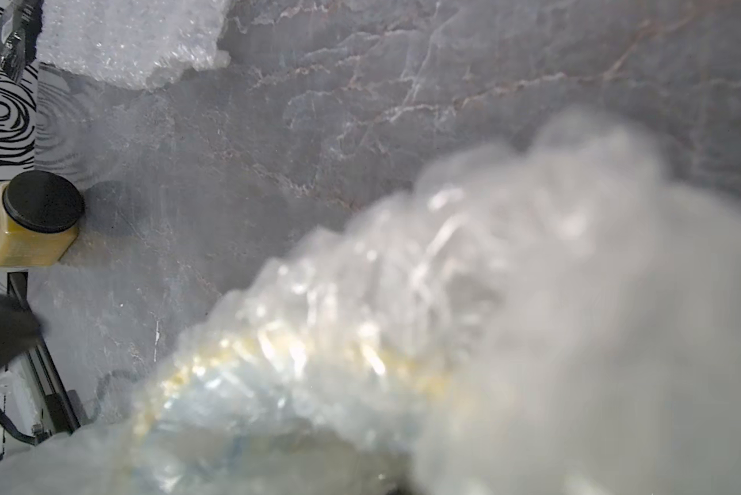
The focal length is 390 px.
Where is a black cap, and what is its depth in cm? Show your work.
Location: (41, 200)
Opposite edges: (33, 231), (53, 174)
Size in pixels = √((53 - 33)² + (231 - 174)²) = 60 px
Real size ≈ 4.3 cm
Depth = focal length · real size / size in pixels = 390 · 4.3 / 60 = 27.9 cm
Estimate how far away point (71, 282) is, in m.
0.340
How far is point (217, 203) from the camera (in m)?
0.188
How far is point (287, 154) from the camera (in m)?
0.155
